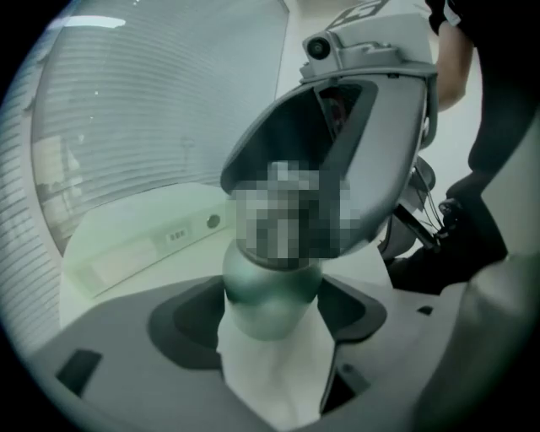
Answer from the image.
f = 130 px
[request] What's the camera depth reading for the travel cup @ (271, 288)?
[reply] approx. 4.7 cm
[request] Distance of the spot at (223, 112) from the lens?
[reply] approx. 41.1 cm
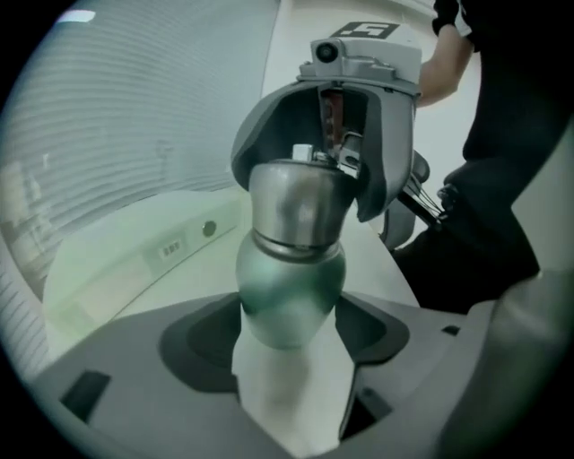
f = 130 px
[request] What's the camera depth reading for the spot at (300, 103)?
[reply] approx. 7.9 cm
[request] Distance of the travel cup @ (289, 282) from the lens?
[reply] approx. 5.6 cm
